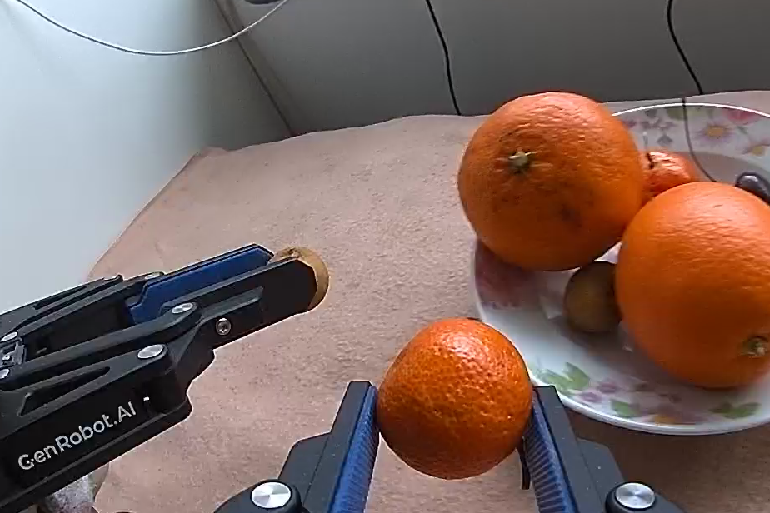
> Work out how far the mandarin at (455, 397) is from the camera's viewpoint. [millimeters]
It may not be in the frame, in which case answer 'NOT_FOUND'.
about 101 mm
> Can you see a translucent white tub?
nope
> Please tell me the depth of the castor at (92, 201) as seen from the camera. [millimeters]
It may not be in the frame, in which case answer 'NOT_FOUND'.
NOT_FOUND
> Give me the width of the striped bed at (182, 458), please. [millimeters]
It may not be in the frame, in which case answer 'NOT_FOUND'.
NOT_FOUND
